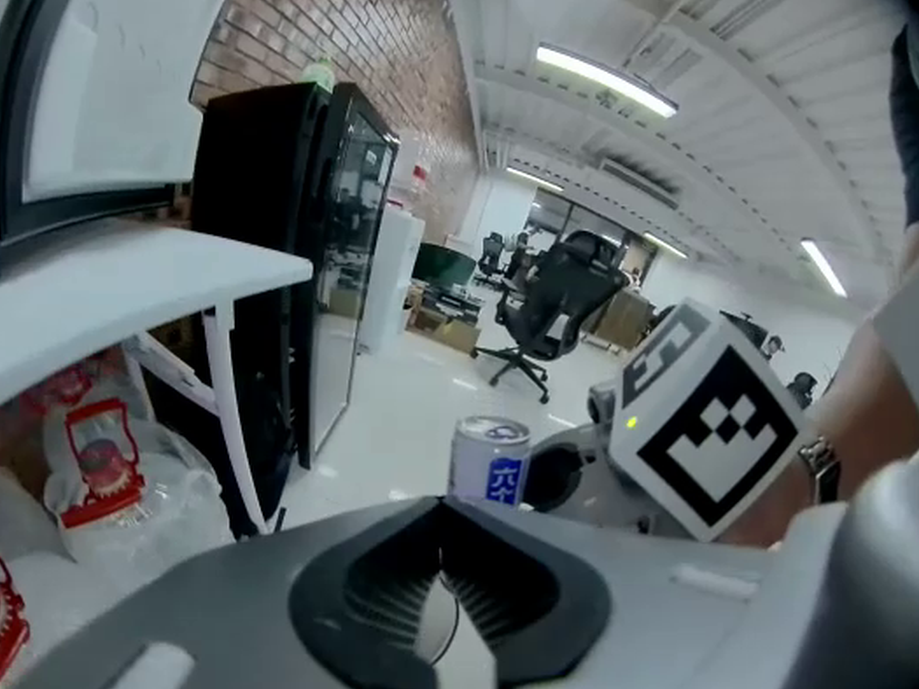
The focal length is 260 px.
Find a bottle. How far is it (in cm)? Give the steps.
Pixel: (491, 460)
Opposite edges: (450, 455), (528, 464)
Span in pixels = √((528 - 450)² + (464 - 455)²) = 79 px
Actual span ≈ 4.5 cm
Depth = focal length × actual span / span in pixels = 260 × 4.5 / 79 = 14.8 cm
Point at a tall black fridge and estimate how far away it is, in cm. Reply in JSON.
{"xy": [261, 172], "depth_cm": 42.5}
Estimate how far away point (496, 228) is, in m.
4.384
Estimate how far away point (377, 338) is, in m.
1.563
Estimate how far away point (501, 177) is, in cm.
398.4
